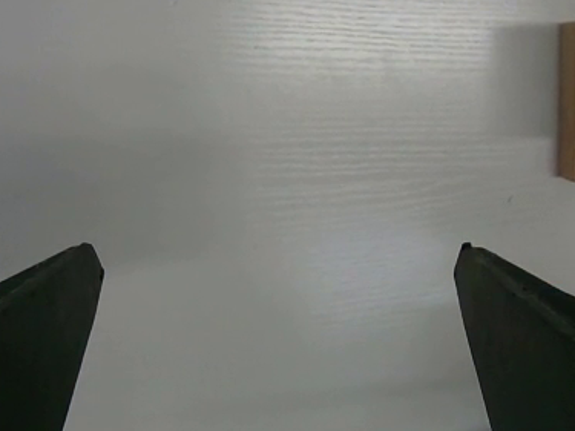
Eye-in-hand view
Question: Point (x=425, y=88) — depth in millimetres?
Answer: about 319 mm

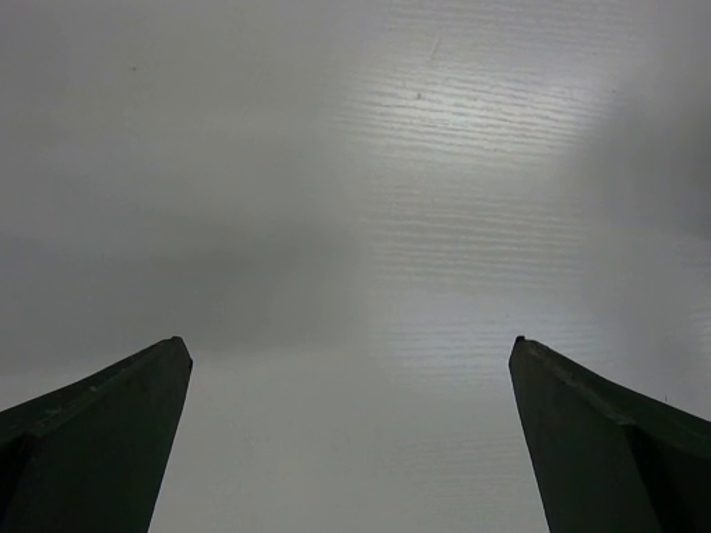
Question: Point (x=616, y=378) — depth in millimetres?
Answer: about 301 mm

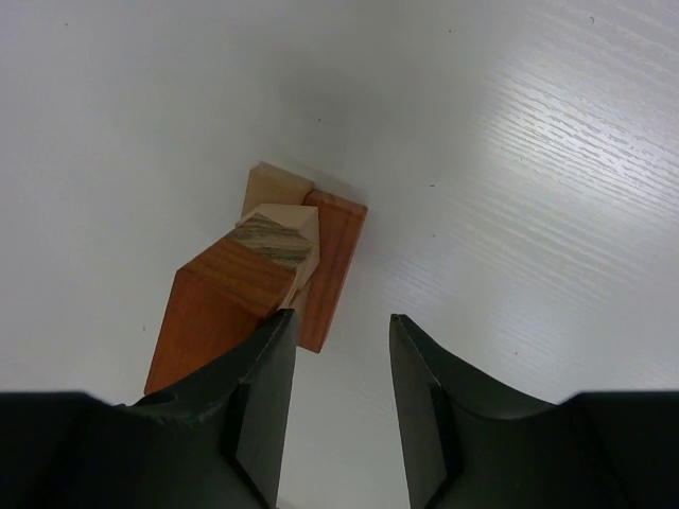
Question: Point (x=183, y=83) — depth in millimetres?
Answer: about 207 mm

